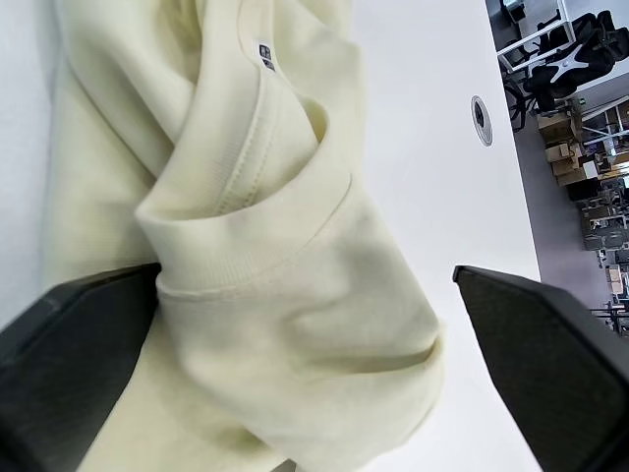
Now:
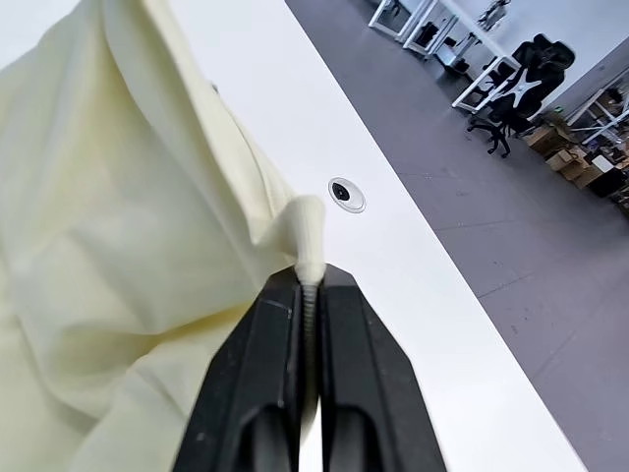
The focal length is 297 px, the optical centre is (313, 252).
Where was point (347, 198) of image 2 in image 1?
[482, 124]
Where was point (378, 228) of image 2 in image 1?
[497, 170]
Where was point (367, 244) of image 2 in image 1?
[489, 184]
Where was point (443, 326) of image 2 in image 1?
hidden
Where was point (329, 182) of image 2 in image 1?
[473, 99]
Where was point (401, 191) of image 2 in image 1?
[512, 136]
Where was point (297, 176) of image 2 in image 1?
[454, 78]
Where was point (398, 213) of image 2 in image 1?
[508, 160]
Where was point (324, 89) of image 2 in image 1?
out of view
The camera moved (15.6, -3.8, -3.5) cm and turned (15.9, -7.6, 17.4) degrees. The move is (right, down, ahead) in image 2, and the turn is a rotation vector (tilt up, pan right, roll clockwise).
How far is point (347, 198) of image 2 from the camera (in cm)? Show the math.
In image 1: (482, 124)
Lens distortion: small
Without the rotation = (482, 124) rotated by (-15.9, 7.6, -17.4) degrees = (483, 158)
Shift in x = 483 - 347 = 136 px
Pixels from centre = 483 - 313 = 170 px
Depth = (focal length * move right - pixels from centre * move ahead) / shift = (297 * 15.6 - 170 * (-3.5)) / 136 = (4633.2 - (-595)) / 136 = 5228.2 / 136 = 38.4 cm
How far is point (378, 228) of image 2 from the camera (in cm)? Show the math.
In image 1: (497, 170)
Lens distortion: small
Without the rotation = (497, 170) rotated by (-15.9, 7.6, -17.4) degrees = (519, 192)
Shift in x = 519 - 378 = 141 px
Pixels from centre = 519 - 313 = 206 px
Depth = (focal length * move right - pixels from centre * move ahead) / shift = (297 * 15.6 - 206 * (-3.5)) / 141 = (4633.2 - (-721)) / 141 = 5354.2 / 141 = 38.0 cm
